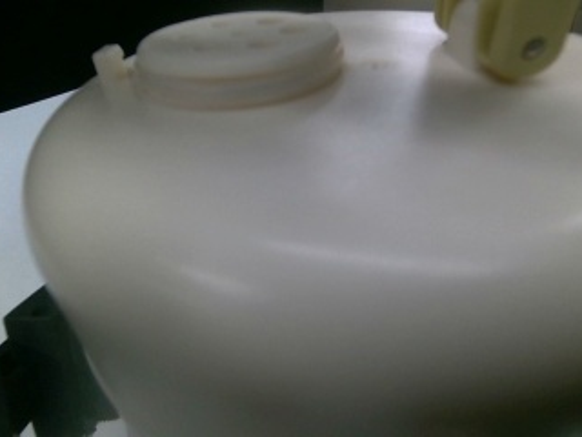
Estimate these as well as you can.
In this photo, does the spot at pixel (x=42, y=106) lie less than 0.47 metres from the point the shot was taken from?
yep
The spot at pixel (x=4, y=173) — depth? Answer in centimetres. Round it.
27 centimetres
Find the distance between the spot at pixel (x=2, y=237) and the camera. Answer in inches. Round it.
8 inches
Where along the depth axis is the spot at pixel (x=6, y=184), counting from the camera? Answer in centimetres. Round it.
26 centimetres
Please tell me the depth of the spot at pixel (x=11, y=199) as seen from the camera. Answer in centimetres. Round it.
25 centimetres
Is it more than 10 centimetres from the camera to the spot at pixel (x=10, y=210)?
yep
